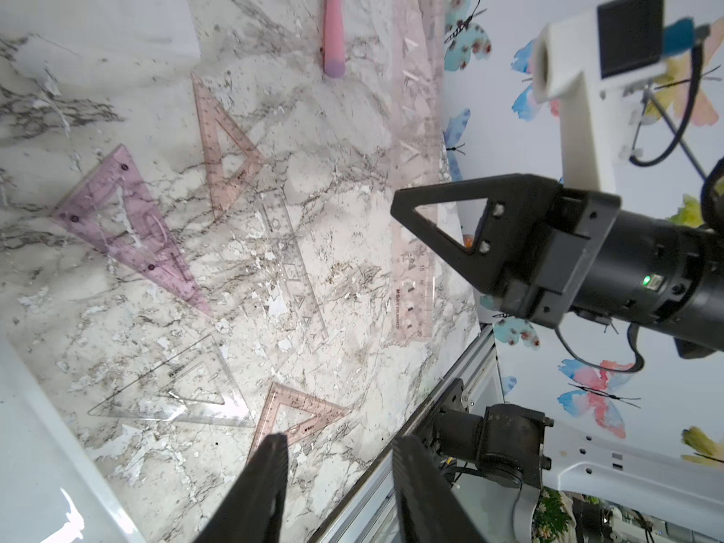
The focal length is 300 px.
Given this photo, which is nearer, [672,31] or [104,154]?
[672,31]

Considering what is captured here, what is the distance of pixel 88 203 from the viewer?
18.5 centimetres

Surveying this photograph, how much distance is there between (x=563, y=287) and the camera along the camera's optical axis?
13.7cm

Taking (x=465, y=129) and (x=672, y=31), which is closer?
(x=672, y=31)

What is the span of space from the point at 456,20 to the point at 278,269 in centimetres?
64.0

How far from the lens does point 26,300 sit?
0.525ft

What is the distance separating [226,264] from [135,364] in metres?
0.10

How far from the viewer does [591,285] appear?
158 millimetres

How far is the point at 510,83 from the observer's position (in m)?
0.61

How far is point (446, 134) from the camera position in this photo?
2.292 ft

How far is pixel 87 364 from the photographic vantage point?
0.18m

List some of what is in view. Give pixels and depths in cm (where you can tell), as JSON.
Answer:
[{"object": "clear straight ruler", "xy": [295, 283]}, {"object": "purple set square", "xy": [127, 225], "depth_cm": 20.3}, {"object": "clear set square", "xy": [183, 390]}, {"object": "pink set square", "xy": [226, 155], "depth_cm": 26.5}]

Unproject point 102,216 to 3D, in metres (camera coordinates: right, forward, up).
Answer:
(-0.176, 0.192, 0.035)

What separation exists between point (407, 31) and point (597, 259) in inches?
22.30

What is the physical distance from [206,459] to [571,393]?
2.305 feet

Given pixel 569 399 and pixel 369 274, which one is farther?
pixel 569 399

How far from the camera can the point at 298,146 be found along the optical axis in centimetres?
33.2

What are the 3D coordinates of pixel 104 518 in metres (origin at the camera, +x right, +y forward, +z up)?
(-0.163, 0.176, -0.146)
